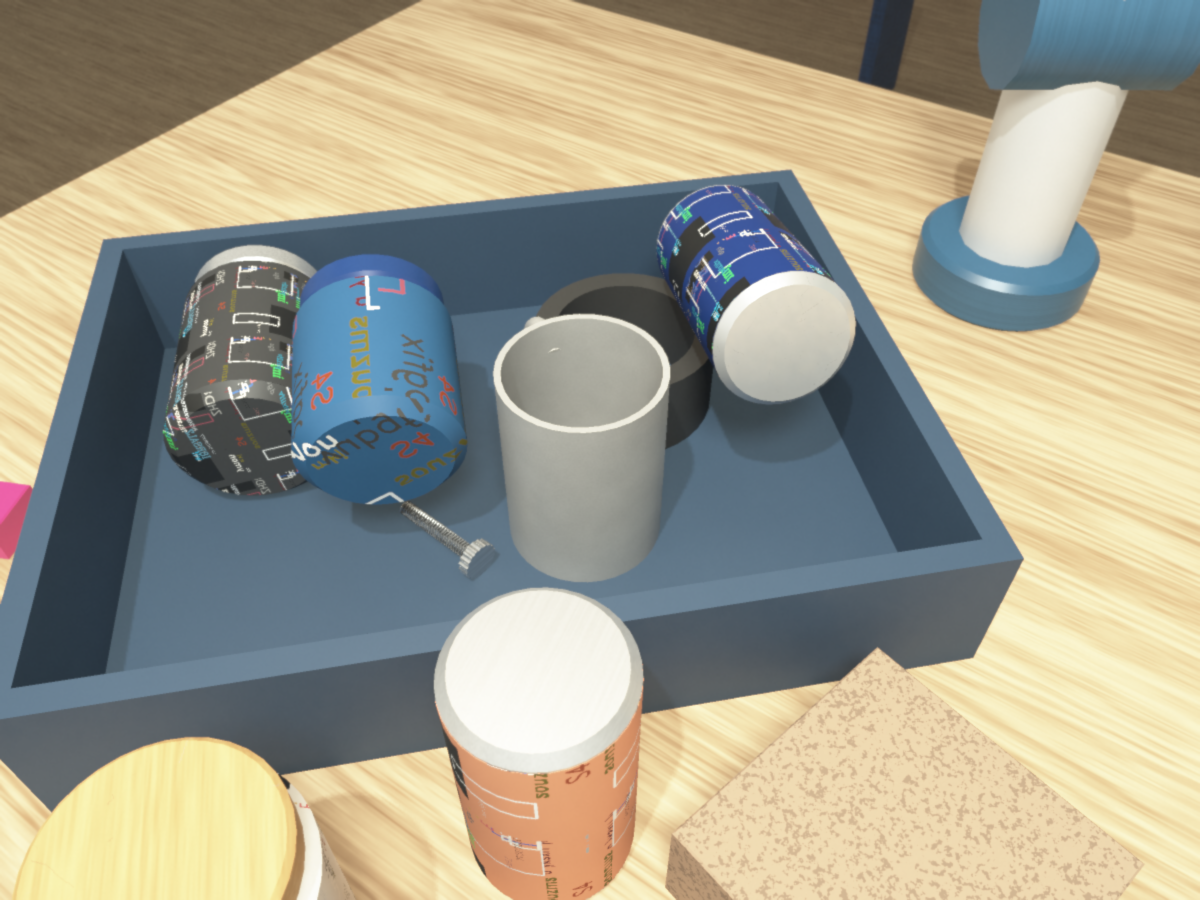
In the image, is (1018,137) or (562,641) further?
(1018,137)

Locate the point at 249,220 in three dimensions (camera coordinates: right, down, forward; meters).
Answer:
(-0.247, -0.162, 0.695)

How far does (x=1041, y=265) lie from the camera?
59.8cm

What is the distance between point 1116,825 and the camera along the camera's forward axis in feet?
1.302

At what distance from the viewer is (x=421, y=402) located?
0.413 m

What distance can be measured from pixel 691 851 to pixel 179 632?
26.1cm

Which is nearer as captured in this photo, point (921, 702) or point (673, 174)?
point (921, 702)

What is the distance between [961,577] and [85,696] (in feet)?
1.101

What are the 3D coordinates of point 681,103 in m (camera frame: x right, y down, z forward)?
(0.067, -0.285, 0.810)

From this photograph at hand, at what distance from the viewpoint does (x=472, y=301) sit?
611 millimetres

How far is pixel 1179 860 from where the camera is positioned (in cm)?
38.7

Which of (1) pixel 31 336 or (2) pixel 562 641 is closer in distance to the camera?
(2) pixel 562 641

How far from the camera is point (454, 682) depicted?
0.305 meters

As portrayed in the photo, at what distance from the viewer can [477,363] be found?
0.585 m

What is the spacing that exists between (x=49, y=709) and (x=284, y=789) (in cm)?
13.4

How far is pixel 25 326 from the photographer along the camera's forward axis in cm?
61.5

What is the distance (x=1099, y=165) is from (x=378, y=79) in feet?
1.912
